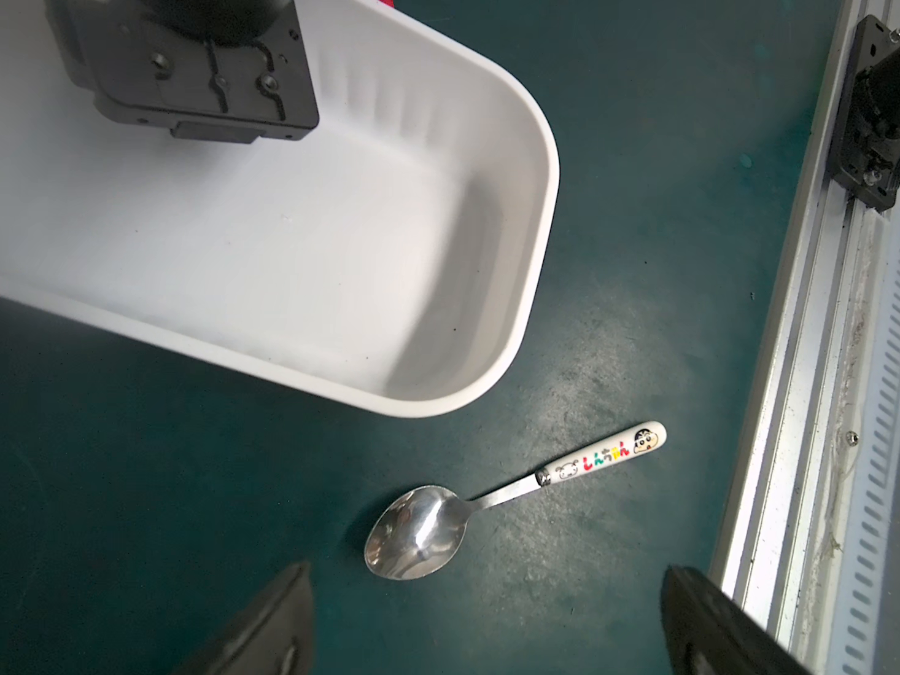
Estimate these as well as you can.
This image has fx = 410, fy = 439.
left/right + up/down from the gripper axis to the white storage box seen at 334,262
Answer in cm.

8.4 cm left, 3.2 cm up.

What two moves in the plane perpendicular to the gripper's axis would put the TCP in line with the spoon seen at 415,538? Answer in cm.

3.5 cm left, 6.5 cm down.

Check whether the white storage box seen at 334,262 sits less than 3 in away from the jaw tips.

No.

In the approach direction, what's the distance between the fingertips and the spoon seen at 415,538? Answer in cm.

~7.0 cm.

